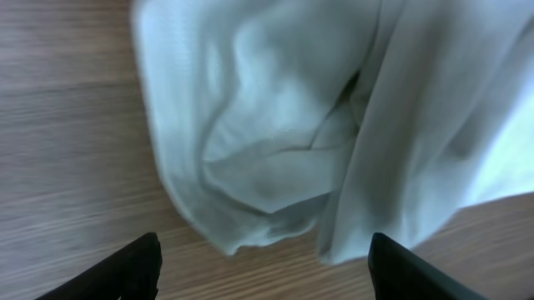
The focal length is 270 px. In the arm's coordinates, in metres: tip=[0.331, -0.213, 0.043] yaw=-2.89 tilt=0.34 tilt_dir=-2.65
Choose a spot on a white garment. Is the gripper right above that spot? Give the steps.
White garment: at (277, 161)
Spot straight below the gripper: (233, 181)
Offset right in the image ≈ 0.025 m
Offset up in the image ≈ 0.008 m
Image right, in the arm's axes = (cos(yaw), sin(yaw)) = (cos(-2.89), sin(-2.89)) = (-0.969, -0.249)
Image up, in the arm's axes = (-sin(yaw), cos(yaw)) = (0.249, -0.969)
Move = offset right × image right + offset up × image up = 0.025 × (-0.969, -0.249) + 0.008 × (0.249, -0.969) = (-0.022, -0.014) m
Goal = tip + move = (0.331, -0.213) + (-0.022, -0.014) = (0.309, -0.227) m
Distance to move = √((-0.022)² + (-0.014)²) = 0.026 m
Lined up (within 0.02 m)? 0.026 ≥ 0.02, so no
